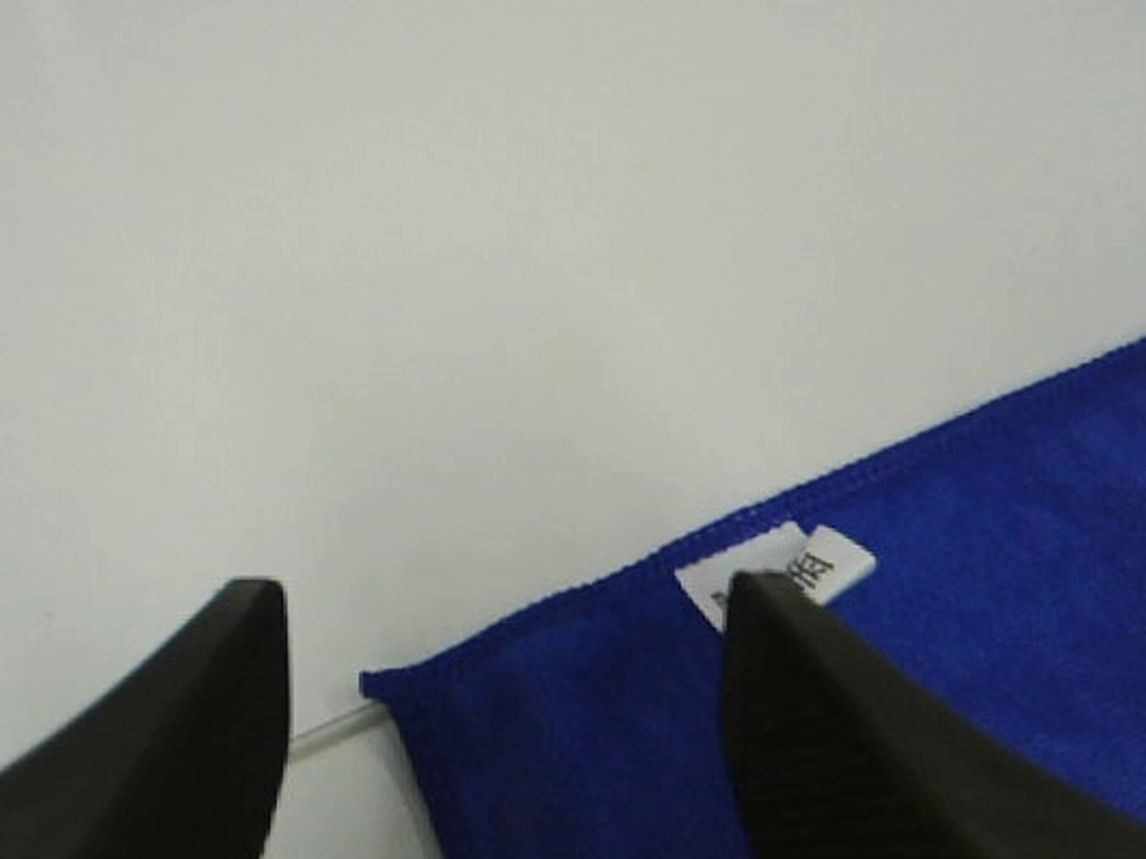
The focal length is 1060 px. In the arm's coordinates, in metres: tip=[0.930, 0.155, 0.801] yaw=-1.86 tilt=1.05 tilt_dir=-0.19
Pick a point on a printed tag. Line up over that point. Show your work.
Printed tag: pixel (705, 580)
Where the gripper would land: (561, 835)
Offset right in the image ~ 0.028 m
Offset up in the image ~ 0.045 m
Image right, in the arm's axes = (cos(yaw), sin(yaw)) = (cos(-1.86), sin(-1.86)) = (-0.285, -0.958)
Image up, in the arm's axes = (-sin(yaw), cos(yaw)) = (0.958, -0.285)
Move = offset right * image right + offset up * image up = 0.028 * (-0.285, -0.958) + 0.045 * (0.958, -0.285) = (0.035, -0.040) m
Goal = tip + move = (0.930, 0.155) + (0.035, -0.040) = (0.965, 0.115) m
Distance to move = sqrt(0.035**2 + (-0.040)**2) = 0.053 m
Lined up to begin with (within 0.02 m)? 0.053 >= 0.02, so no
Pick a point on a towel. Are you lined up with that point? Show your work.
Towel: pixel (1028, 526)
Where the gripper would land: (561, 835)
Offset right in the image ~ 0.089 m
Offset up in the image ~ 0.052 m
Image right, in the arm's axes = (cos(yaw), sin(yaw)) = (cos(-1.86), sin(-1.86)) = (-0.285, -0.958)
Image up, in the arm's axes = (-sin(yaw), cos(yaw)) = (0.958, -0.285)
Move = offset right * image right + offset up * image up = 0.089 * (-0.285, -0.958) + 0.052 * (0.958, -0.285) = (0.024, -0.100) m
Goal = tip + move = (0.930, 0.155) + (0.024, -0.100) = (0.954, 0.055) m
Distance to move = sqrt(0.024**2 + (-0.100)**2) = 0.103 m
Lined up (within 0.02 m)? 0.103 >= 0.02, so no
